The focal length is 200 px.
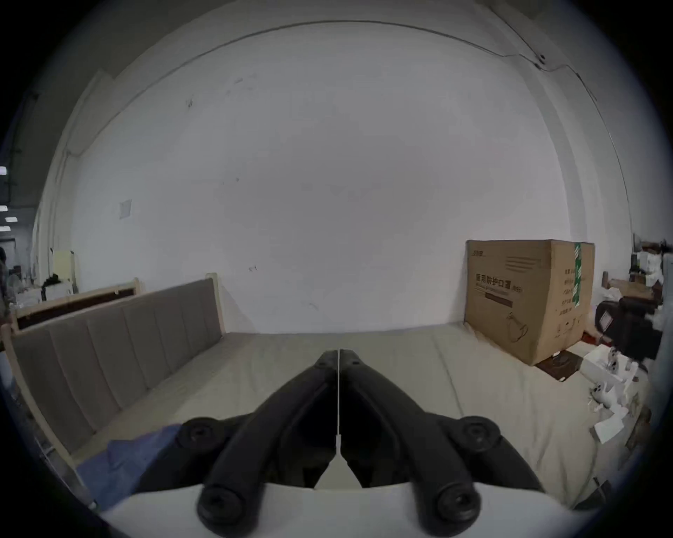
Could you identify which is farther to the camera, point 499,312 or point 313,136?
point 313,136

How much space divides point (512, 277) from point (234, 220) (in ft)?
4.759

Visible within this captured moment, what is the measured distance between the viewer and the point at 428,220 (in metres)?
1.010

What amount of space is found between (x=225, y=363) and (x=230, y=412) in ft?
1.077

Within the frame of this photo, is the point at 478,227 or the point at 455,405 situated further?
the point at 478,227

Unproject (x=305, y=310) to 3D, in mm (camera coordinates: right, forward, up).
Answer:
(-173, 1078, -226)

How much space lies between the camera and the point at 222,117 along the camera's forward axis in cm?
95.6

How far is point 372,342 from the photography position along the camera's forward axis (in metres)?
0.926

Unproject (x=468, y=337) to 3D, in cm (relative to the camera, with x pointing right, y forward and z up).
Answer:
(66.6, 82.8, -34.3)

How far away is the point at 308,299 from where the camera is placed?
107.1cm

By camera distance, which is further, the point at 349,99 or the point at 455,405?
the point at 349,99

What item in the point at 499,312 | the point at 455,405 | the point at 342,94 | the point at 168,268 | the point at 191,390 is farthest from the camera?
the point at 168,268

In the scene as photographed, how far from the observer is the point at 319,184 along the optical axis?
1003 mm

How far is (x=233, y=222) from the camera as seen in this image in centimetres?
103.5

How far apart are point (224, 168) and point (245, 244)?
51.6cm

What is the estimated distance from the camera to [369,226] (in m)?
1.023

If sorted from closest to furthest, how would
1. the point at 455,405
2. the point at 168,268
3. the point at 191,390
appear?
the point at 455,405, the point at 191,390, the point at 168,268

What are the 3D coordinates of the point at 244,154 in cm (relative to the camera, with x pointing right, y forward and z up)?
(-55.8, 98.9, 69.6)

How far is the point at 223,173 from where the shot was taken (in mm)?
1004

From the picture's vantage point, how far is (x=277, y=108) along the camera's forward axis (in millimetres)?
948

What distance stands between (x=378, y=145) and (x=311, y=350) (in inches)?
44.70

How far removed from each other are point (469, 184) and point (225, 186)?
4.848 ft

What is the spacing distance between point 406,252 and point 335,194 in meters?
0.490
